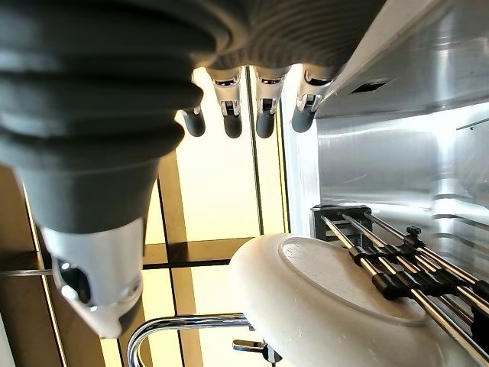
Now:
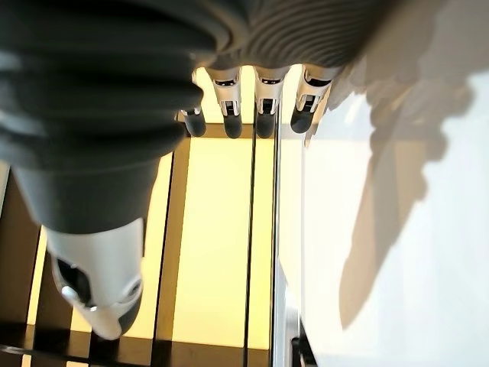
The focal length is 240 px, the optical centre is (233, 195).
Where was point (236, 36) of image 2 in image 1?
on the gripper
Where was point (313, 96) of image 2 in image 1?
on the gripper
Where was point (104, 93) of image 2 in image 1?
on the gripper
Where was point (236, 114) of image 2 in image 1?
on the gripper
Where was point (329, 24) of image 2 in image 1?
on the gripper
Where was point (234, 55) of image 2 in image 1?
on the gripper
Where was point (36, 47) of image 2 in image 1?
on the gripper
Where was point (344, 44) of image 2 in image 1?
on the gripper
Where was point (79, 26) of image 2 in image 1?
on the gripper
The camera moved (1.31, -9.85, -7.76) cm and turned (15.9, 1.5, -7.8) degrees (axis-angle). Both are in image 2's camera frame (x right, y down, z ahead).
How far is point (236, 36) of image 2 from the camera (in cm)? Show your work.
In image 1: it moves with the camera, so can't triangulate
Depth ≈ 6.4 cm
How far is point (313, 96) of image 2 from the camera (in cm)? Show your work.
In image 1: it moves with the camera, so can't triangulate
Depth ≈ 11.3 cm
